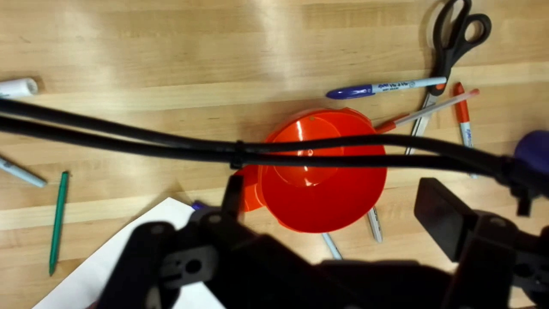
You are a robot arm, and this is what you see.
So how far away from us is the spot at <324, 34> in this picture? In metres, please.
Around 0.363 m

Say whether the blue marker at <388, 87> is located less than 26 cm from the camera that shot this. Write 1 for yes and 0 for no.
0

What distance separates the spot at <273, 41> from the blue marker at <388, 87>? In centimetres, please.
Around 14.8 cm

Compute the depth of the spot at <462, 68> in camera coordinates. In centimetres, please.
Around 40.0 cm

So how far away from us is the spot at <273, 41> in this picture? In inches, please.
Around 14.1 in

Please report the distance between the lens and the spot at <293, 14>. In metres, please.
Around 0.352 m

